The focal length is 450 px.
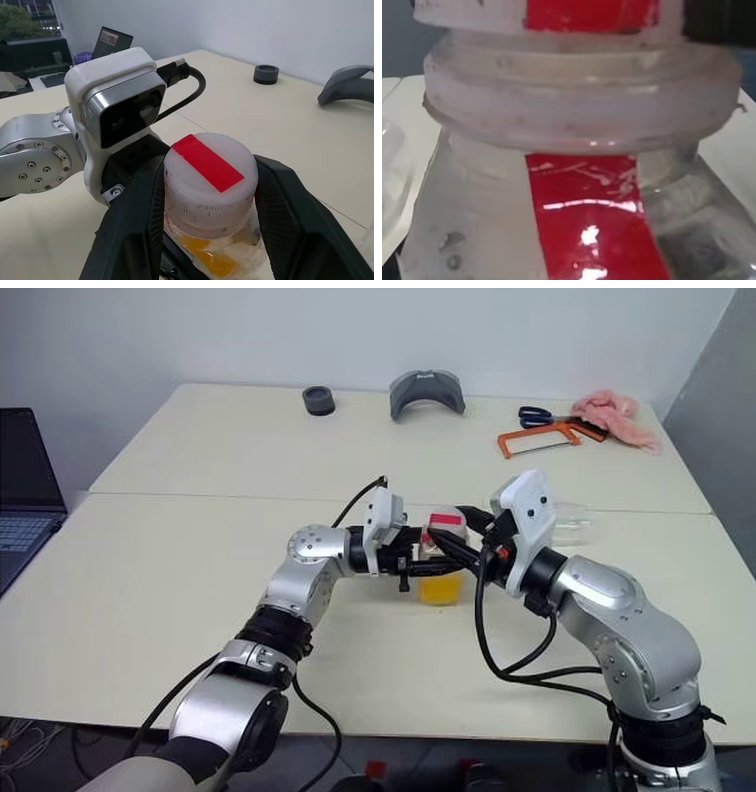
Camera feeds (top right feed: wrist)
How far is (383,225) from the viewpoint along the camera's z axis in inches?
11.41

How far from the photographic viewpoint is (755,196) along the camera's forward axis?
1.065ft

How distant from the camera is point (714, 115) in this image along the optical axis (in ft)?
0.211

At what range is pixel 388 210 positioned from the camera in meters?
0.295

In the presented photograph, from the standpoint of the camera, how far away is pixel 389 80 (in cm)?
59.5

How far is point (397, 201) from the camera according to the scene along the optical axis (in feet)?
0.998

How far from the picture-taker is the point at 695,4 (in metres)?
0.054
